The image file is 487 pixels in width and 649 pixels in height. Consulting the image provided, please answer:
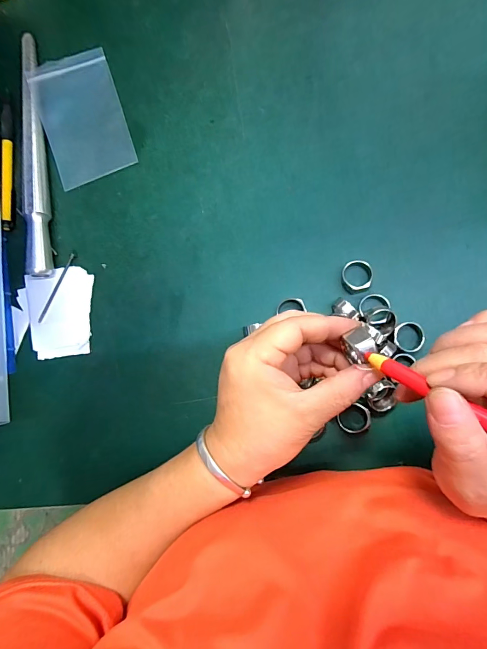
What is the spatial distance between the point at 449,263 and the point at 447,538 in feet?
0.709

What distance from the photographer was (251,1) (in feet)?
1.150

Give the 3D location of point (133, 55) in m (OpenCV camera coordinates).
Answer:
(-0.108, -0.263, 0.362)

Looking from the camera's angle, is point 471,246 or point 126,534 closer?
point 126,534

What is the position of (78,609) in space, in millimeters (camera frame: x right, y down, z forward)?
(-92, 158, 193)

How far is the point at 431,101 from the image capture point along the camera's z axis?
0.324m

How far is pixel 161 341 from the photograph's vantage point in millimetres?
342

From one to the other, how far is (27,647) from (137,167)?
36.0 cm

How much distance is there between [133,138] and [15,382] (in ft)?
0.879

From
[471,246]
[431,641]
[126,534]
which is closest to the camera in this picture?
[431,641]

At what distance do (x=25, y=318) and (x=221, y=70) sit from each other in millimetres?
307

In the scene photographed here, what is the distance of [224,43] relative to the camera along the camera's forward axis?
0.351m

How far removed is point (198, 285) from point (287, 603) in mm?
251

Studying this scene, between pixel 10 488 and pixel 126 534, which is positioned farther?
pixel 10 488

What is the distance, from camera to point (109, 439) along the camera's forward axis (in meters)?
0.340

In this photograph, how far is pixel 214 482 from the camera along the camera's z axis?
8.36 inches

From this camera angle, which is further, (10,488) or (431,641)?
(10,488)

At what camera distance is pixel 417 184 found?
1.048 ft

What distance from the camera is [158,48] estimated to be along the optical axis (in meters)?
0.360

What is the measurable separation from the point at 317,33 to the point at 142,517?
427mm

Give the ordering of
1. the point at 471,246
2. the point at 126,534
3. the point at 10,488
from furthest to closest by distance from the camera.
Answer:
the point at 10,488 > the point at 471,246 > the point at 126,534

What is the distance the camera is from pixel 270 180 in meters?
0.337

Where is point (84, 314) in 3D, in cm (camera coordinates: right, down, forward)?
(-15.5, -1.0, 34.8)
